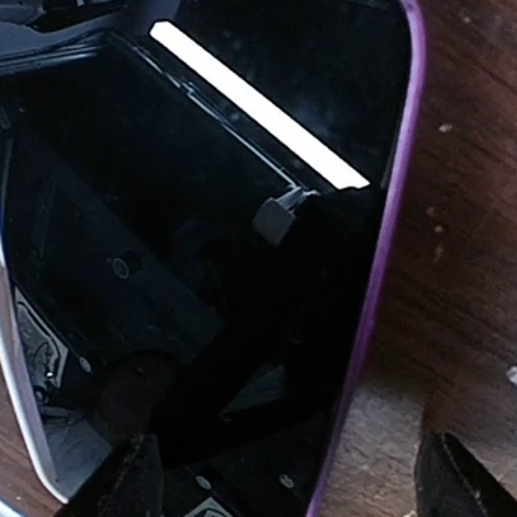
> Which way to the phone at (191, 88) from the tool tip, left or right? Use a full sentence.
To grasp the phone at (191, 88), the jaws have to slide left.
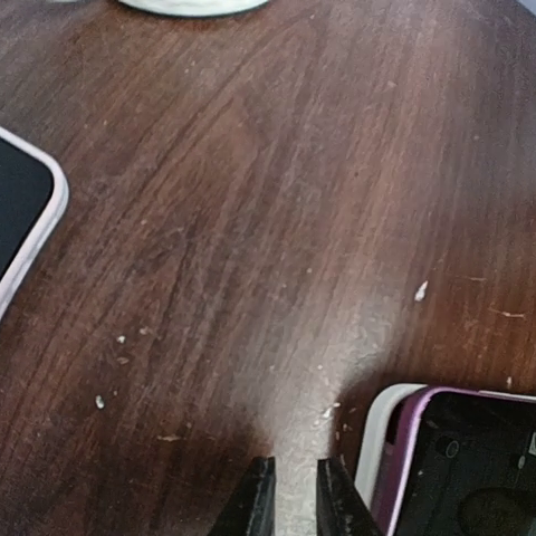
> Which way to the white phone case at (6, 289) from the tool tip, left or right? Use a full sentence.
To grasp the white phone case at (6, 289), the jaws have to slide left.
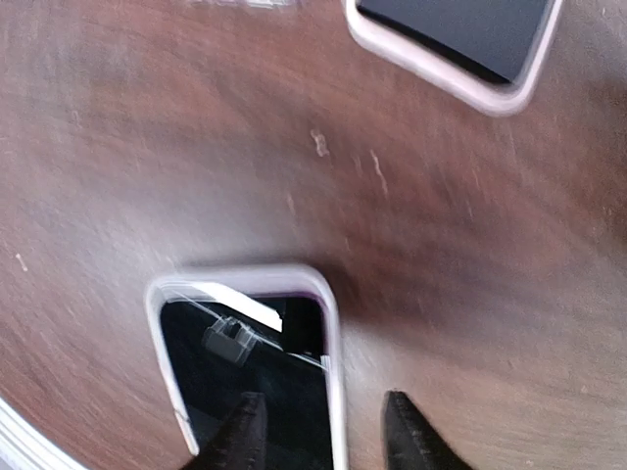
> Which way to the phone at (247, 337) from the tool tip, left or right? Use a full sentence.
To grasp the phone at (247, 337), the jaws have to slide left.
